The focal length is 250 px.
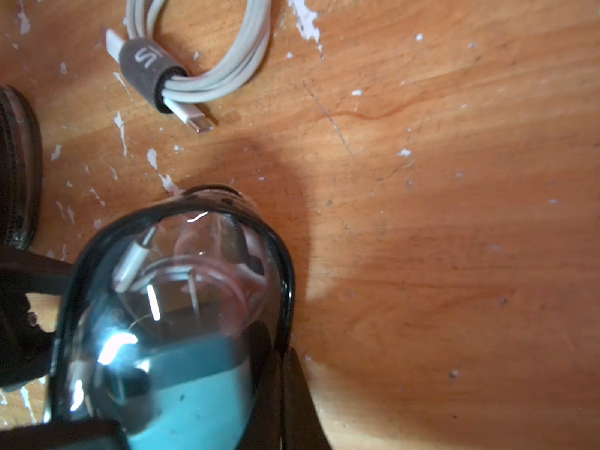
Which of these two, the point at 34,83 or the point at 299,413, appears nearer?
the point at 299,413

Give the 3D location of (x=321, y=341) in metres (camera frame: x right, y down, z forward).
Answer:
(0.008, 0.044, 0.104)

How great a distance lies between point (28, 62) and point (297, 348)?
21.9 cm

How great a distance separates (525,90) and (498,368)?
0.08 m

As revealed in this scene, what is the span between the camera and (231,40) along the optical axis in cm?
10.5

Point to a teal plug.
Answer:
(196, 389)

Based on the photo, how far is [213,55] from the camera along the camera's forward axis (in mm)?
108

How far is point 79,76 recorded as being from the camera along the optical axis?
0.426ft

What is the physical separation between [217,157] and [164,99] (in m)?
0.03

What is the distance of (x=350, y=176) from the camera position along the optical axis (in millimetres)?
97

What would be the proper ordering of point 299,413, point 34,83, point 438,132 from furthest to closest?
point 34,83
point 438,132
point 299,413

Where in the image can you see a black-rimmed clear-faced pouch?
(181, 312)

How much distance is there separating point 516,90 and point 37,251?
0.25 meters

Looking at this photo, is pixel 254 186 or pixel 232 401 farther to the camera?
pixel 254 186

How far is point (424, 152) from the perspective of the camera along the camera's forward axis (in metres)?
0.09

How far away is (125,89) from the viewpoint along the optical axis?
0.12 m

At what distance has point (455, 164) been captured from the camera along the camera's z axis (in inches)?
3.46

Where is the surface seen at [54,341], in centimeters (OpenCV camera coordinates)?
(-8.2, 3.7, 7.9)

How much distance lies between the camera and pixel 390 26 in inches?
3.55
